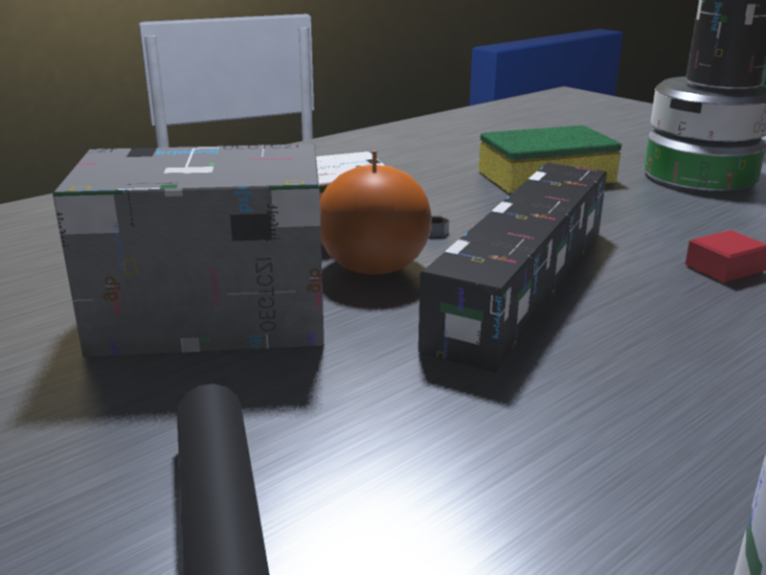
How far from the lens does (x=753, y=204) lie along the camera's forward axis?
1.869 feet

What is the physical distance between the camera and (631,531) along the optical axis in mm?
271

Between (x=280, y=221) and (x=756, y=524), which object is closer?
(x=756, y=524)

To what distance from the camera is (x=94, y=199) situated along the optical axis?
0.341 meters

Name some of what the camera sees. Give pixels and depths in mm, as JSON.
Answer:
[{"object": "sponge", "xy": [543, 147], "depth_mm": 587}, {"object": "nut", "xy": [439, 226], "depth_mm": 508}]

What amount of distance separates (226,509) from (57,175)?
8.156 feet

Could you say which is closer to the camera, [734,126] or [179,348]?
[179,348]

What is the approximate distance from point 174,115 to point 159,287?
1.711 meters

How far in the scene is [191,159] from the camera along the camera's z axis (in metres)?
0.382

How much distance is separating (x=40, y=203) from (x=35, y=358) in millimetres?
230

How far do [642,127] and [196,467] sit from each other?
63.0cm

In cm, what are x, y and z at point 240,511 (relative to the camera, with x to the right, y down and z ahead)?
(-4.4, 6.9, 24.5)

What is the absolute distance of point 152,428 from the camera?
0.323 metres

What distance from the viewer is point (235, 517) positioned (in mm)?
241

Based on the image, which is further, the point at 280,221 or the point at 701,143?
the point at 701,143

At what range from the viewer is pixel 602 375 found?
0.361 metres

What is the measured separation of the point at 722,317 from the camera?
0.412 m

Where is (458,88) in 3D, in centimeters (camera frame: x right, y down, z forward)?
(27.9, -73.6, 293.7)
